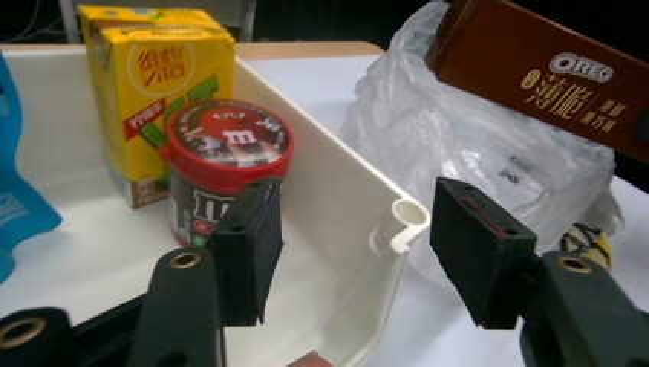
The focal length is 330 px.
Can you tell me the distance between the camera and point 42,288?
6.36 inches

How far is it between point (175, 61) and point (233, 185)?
0.235ft

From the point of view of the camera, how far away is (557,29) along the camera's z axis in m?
0.189

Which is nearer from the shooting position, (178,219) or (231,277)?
(231,277)

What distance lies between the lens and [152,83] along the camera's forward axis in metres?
0.167

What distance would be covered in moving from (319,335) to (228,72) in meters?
0.157

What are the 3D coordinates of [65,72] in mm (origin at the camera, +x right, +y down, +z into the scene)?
(-141, -61, 179)

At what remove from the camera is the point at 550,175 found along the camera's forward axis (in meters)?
0.211

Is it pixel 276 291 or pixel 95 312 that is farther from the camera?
pixel 276 291

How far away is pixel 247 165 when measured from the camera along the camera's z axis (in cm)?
15.8

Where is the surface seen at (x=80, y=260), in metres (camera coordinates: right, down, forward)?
(-0.131, 0.041, 0.177)

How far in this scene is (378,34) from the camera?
148.9 cm

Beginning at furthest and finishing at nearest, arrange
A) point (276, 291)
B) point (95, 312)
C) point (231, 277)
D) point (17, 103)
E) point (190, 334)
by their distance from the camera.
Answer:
point (276, 291)
point (95, 312)
point (17, 103)
point (231, 277)
point (190, 334)

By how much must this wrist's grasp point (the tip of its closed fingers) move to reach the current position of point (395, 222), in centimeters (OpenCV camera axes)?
(2.2, 1.0, 3.8)

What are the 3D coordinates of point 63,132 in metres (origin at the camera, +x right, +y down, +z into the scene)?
(-0.155, -0.031, 0.195)

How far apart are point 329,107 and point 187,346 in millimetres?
356

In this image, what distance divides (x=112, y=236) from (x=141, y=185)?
0.033 m

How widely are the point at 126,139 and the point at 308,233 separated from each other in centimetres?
11.9

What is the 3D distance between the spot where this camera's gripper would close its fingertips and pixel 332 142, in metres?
0.077

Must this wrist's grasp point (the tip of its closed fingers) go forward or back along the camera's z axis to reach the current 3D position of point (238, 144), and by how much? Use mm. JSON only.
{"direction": "forward", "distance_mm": 50}

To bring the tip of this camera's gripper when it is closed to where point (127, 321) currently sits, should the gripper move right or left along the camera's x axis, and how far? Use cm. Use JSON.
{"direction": "left", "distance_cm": 4.8}

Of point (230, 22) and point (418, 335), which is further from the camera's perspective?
point (230, 22)

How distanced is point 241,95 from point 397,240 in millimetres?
152

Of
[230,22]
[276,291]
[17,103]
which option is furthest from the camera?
[230,22]

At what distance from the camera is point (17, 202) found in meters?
0.161

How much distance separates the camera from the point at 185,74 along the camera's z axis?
0.177m

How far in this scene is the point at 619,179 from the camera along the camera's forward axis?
451 millimetres
